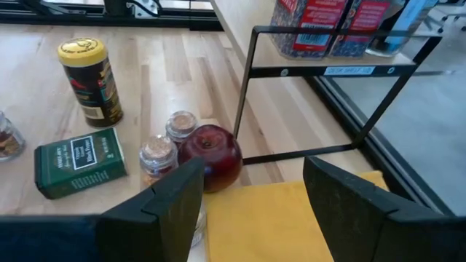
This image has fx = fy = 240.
1. Using clock directions with 12 straight ahead, is the yellow-lidded jar nearer 3 o'clock or 9 o'clock for someone in front of the camera facing it?
(a) 3 o'clock
(b) 9 o'clock
(a) 3 o'clock
2. With y growing downward, would a filter keeping objects whose y is greater than the y of the red apple keep the yellow-lidded jar?
(a) yes
(b) no
(b) no
3. Which way should the yellow-lidded jar slide to reach the farther side edge of the photo, left or right?
(a) left
(b) right
(b) right
